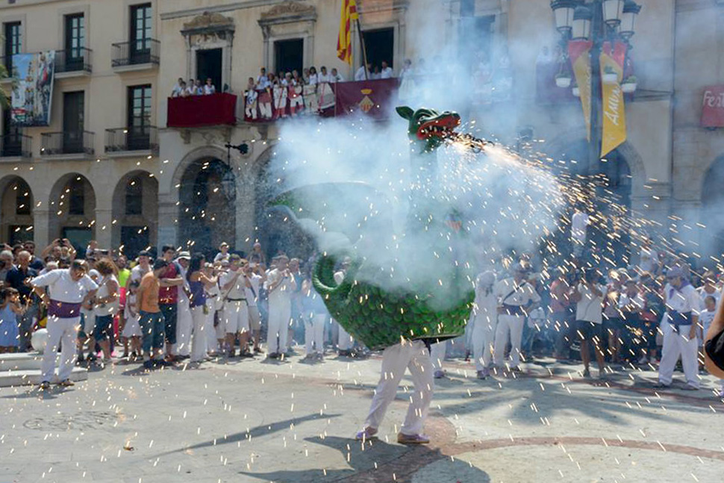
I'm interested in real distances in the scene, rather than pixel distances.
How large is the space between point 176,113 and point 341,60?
18.5ft

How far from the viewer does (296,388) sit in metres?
9.11

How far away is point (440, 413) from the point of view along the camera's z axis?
775cm

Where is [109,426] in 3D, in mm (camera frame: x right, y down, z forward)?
(-2238, 1640, 6867)

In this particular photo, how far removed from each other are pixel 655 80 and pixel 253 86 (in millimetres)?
10592

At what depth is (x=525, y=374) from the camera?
35.3 feet

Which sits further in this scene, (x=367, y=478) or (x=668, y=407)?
(x=668, y=407)

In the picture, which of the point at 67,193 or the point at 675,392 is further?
the point at 67,193

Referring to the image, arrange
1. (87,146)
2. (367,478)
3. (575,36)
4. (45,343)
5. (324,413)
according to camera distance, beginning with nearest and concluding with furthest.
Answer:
(367,478)
(324,413)
(45,343)
(575,36)
(87,146)

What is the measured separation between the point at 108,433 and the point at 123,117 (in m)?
21.0

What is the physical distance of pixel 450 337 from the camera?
6121 millimetres

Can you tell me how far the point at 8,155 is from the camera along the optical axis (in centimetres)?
2764

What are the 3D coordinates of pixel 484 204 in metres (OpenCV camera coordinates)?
(2.64, -0.80, 16.67)

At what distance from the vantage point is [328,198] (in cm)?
642

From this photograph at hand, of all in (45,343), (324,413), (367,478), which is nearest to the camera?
(367,478)

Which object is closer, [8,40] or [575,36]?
[575,36]

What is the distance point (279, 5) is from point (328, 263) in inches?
681

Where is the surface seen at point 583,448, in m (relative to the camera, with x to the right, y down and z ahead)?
(1.80, 1.68, 6.30)

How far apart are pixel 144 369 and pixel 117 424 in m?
3.85

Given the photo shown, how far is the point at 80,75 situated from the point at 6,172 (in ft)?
15.2

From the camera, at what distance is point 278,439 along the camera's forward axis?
6.48m

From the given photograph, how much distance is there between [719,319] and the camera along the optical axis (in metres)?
2.47

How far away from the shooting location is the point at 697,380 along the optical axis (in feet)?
32.7
